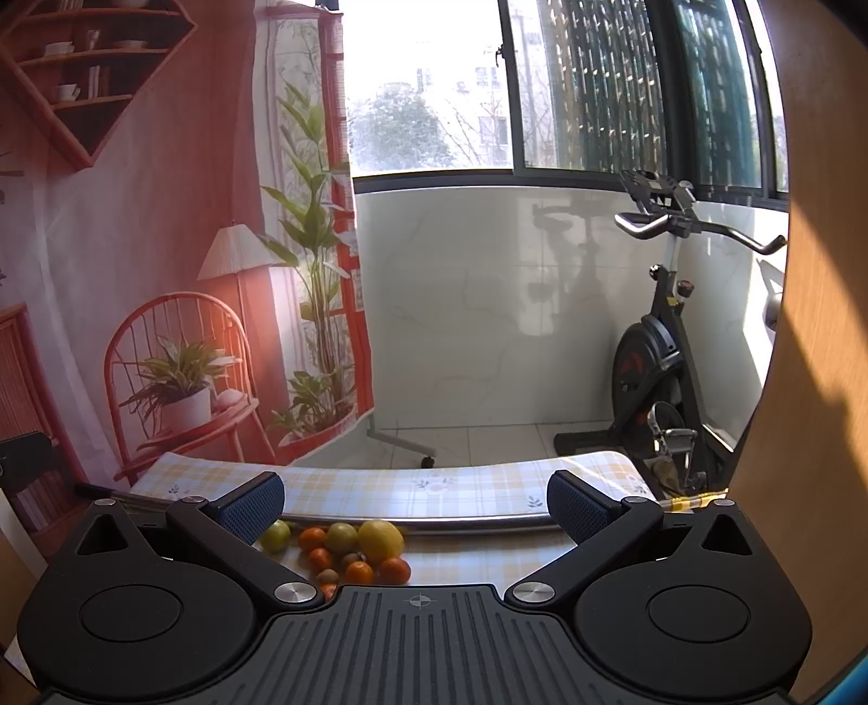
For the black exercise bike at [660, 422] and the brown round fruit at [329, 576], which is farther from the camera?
the black exercise bike
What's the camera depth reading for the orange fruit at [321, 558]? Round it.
47 cm
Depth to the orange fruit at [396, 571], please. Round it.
45 cm
